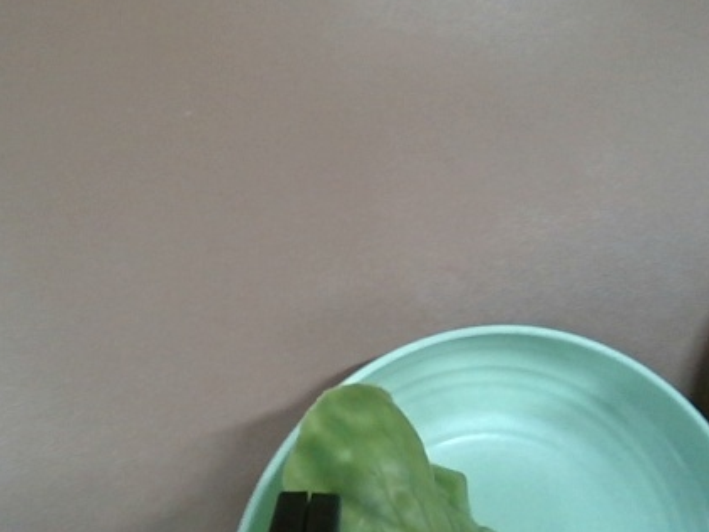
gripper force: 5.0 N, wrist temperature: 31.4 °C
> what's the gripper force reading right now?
the gripper force is reading 5.0 N.
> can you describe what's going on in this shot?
a mint green plate sits at the bottom right on a plain brownish-grey surface, with a green leaf over its left side. the dark tips of a gripper show at the bottom edge by the leaf, and most of the surface is empty.
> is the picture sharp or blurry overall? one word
blurry
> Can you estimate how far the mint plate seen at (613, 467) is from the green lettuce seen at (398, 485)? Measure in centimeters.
12.3 centimeters
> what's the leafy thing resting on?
the green leaf is on the mint-colored plate.
